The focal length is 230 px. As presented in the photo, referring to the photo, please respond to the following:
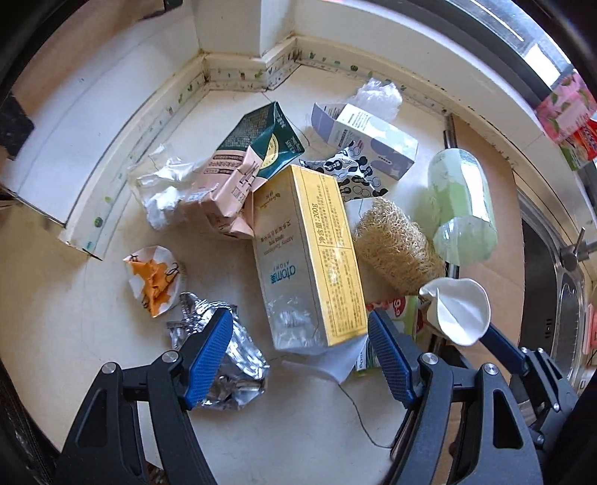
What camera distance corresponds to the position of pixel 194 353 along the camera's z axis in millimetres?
76

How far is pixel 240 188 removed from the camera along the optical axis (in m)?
0.132

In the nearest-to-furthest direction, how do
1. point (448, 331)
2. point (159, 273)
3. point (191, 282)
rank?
1. point (448, 331)
2. point (159, 273)
3. point (191, 282)

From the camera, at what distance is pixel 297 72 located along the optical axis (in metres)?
0.252

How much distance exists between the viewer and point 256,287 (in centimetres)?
17.6

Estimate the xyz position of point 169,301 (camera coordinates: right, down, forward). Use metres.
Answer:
(-0.092, 0.036, 0.145)

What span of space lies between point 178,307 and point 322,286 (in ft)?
0.395

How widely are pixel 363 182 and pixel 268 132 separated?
3.23 inches

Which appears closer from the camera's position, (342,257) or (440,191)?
(342,257)

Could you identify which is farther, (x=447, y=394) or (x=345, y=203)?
(x=345, y=203)

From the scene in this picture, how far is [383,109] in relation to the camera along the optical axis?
0.659 ft

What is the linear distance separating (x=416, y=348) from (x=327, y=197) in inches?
4.18

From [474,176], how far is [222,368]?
0.819 ft

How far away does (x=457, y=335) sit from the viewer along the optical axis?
10.6 cm

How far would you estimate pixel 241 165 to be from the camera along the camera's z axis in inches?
5.14

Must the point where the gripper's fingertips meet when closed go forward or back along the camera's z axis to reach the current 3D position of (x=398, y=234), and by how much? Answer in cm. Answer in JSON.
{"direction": "forward", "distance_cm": 2.3}

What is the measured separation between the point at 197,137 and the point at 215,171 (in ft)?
0.373

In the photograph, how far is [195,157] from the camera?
19.9 centimetres

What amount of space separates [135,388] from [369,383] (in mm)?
172

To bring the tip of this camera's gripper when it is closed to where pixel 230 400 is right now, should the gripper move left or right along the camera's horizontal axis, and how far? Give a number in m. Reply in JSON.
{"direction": "left", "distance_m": 0.045}

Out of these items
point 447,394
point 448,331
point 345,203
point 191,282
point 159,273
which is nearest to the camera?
point 447,394

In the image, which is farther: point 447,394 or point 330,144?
point 330,144

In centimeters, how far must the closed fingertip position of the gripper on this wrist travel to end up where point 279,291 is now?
1.7

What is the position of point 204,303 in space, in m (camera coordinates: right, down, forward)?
(-0.057, 0.032, 0.132)

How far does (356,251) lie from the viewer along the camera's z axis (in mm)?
179

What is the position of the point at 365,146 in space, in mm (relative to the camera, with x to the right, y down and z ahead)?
(65, -101, 197)

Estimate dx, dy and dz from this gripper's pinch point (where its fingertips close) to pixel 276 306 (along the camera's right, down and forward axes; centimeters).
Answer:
(-1.3, 0.0, 1.1)
